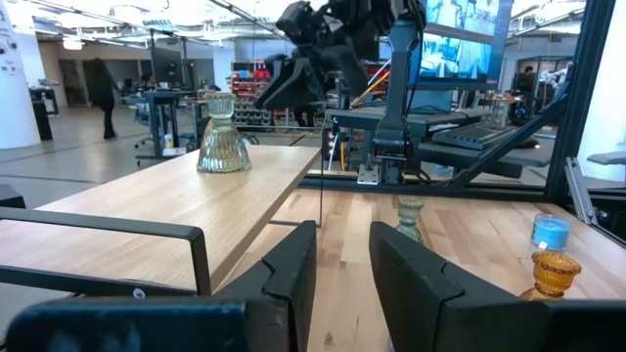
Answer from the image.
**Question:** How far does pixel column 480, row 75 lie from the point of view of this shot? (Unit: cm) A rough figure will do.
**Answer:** 117

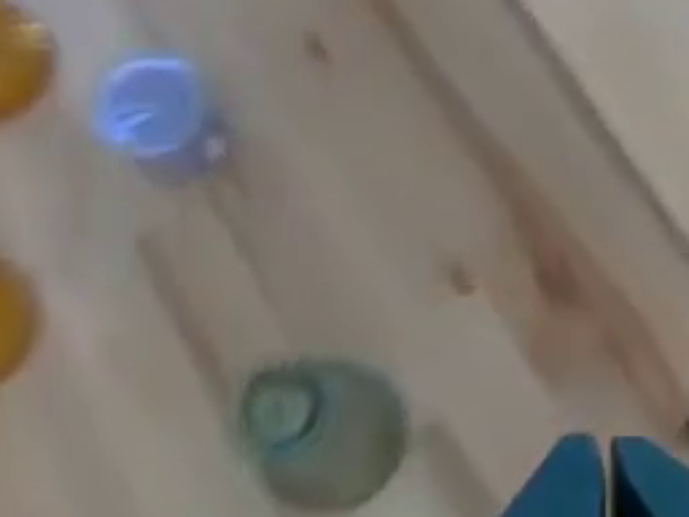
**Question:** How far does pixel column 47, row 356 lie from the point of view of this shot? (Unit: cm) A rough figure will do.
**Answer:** 44

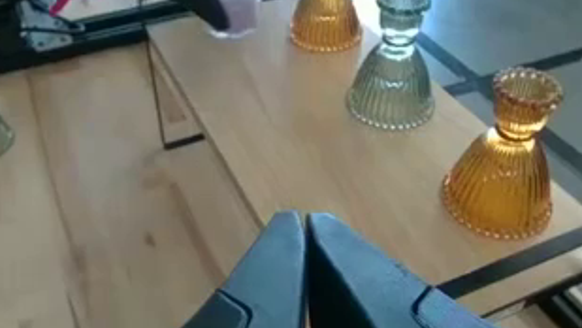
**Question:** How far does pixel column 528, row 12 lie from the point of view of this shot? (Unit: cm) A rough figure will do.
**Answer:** 270

